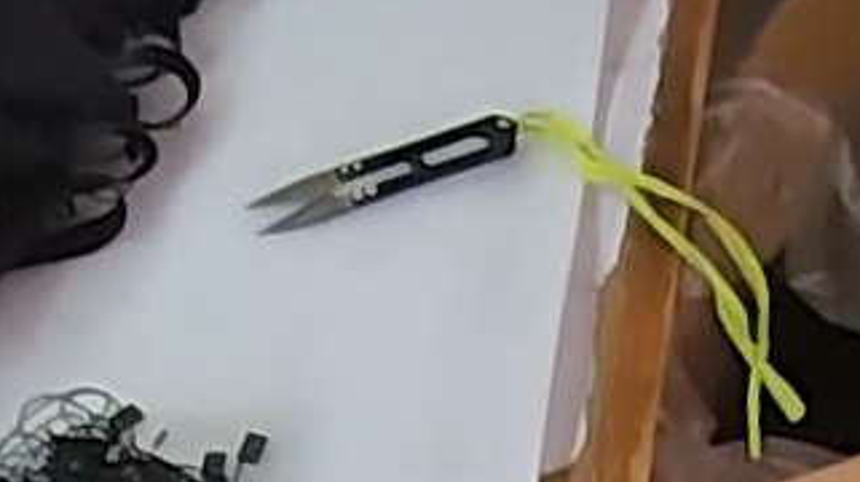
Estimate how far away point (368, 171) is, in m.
0.584
